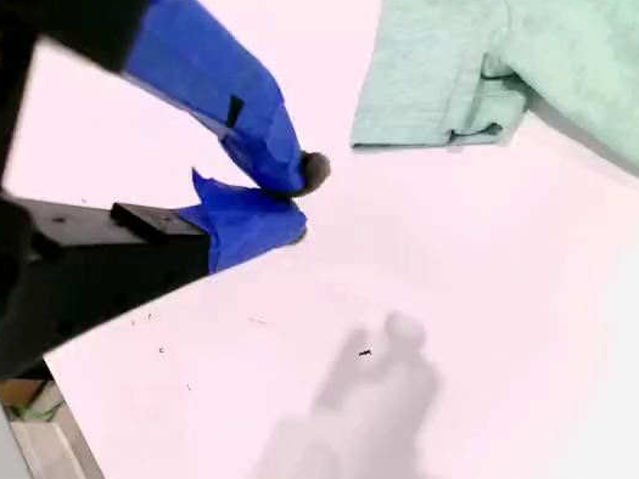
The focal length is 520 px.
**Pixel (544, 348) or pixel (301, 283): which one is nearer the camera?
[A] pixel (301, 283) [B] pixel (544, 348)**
B

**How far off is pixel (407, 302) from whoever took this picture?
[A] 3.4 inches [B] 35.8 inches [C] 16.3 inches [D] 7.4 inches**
D

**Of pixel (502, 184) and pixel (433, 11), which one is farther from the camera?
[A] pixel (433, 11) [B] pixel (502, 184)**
A

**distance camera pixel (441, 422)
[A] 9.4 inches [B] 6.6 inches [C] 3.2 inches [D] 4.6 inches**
B

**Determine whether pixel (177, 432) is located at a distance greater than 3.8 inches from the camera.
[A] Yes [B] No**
A

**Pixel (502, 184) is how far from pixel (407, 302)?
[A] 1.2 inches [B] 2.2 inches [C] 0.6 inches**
B

